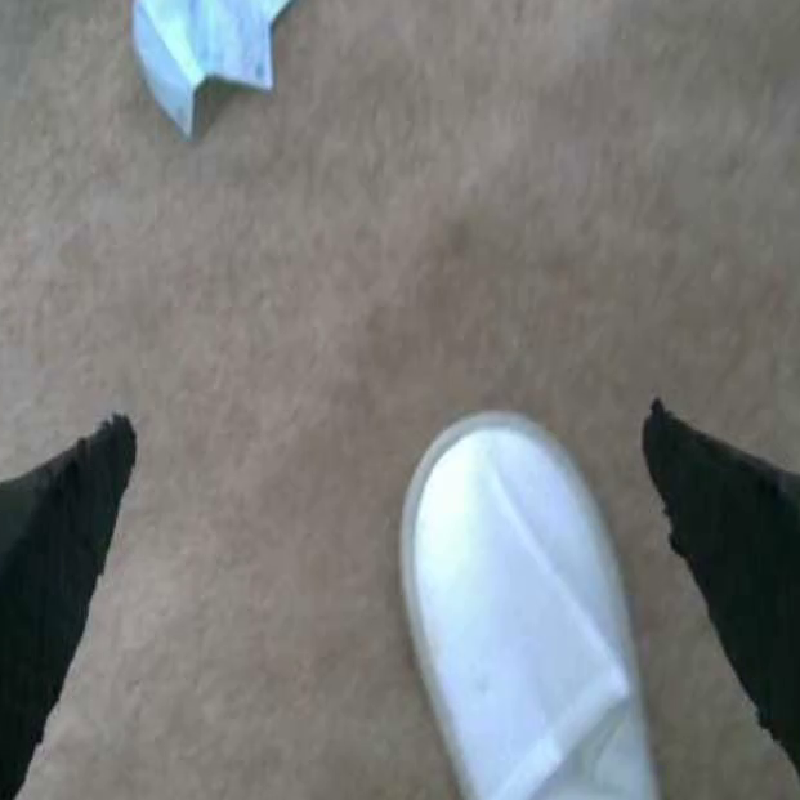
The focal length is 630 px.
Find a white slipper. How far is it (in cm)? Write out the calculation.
Location: (514, 590)
Opposite edges: (418, 658), (627, 619)
Apparent span = √((627 - 418)² + (658 - 619)²) = 213 px
Real span ≈ 11.2 cm
Distance from the camera = focal length · real span / apparent span = 630 · 11.2 / 213 = 33.1 cm
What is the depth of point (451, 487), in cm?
34.6
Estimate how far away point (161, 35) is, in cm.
40.5
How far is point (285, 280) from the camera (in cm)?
40.7
